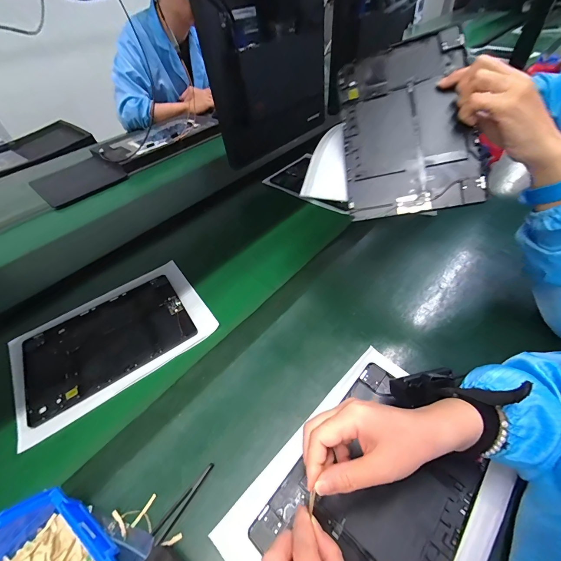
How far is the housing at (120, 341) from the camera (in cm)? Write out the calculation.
Endpoints: (24, 387), (179, 298)
Actual size ≈ 27.9 cm
Size in pixels = √((179 - 24)² + (387 - 298)²) = 179 px
Focal length ≈ 280 px
Depth = focal length × actual size / size in pixels = 280 × 27.9 / 179 = 43.6 cm
